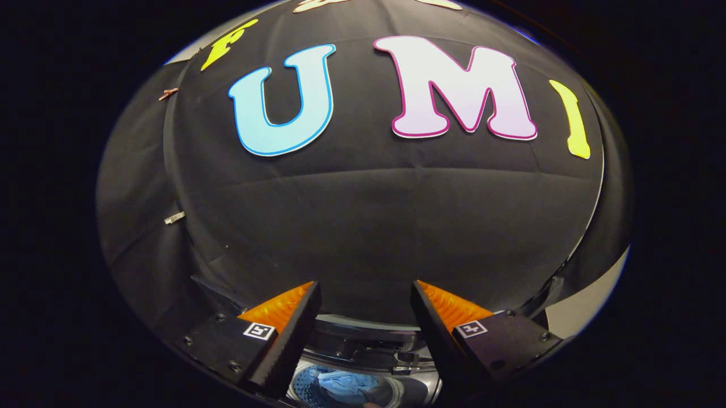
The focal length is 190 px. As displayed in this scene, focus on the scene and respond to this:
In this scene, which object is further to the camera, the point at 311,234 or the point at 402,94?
the point at 311,234

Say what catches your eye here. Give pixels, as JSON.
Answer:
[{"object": "round drum", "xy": [309, 391]}, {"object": "dark hinge-like fitting", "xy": [405, 362]}]

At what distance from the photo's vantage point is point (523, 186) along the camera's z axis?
0.319 metres

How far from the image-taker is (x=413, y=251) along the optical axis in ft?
1.424

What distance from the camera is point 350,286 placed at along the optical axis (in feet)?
1.716

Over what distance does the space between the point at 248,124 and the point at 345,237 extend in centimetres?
41.9

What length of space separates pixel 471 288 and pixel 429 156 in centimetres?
46.6

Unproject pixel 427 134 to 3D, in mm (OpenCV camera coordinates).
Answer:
(117, -173, 318)

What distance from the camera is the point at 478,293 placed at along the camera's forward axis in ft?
1.554

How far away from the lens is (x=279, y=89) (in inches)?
11.85

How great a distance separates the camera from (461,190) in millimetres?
354

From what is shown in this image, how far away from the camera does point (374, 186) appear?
0.380m

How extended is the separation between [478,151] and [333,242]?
0.416 meters

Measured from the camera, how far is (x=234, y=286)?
24.85 inches

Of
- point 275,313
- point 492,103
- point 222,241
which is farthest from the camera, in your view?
point 222,241

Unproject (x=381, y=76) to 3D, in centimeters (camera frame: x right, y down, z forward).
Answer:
(2.8, -30.8, 27.4)

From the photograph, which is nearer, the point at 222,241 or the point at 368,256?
the point at 368,256

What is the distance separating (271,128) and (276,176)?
135 mm
